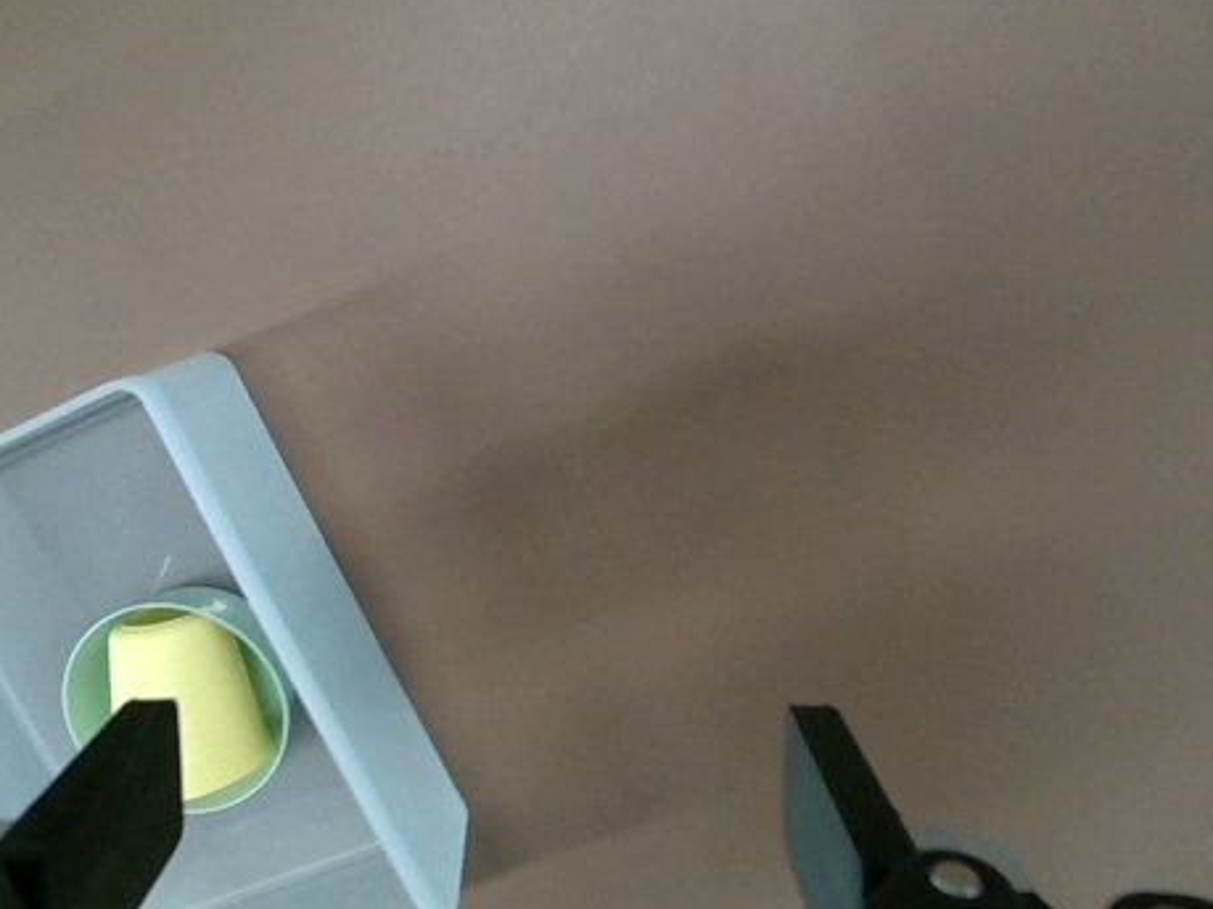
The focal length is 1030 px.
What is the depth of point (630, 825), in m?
0.58
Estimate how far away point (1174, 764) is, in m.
0.54
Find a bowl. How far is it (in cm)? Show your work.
Location: (96, 672)
Edges: (125, 609), (233, 803)
Span in the image = sqrt((233 - 125)^2 + (803 - 609)^2) = 222 px
Physical span ≈ 12.3 cm
Distance from the camera = focal length * physical span / span in the image = 1030 * 12.3 / 222 = 57.1 cm
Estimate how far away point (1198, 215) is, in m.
0.47
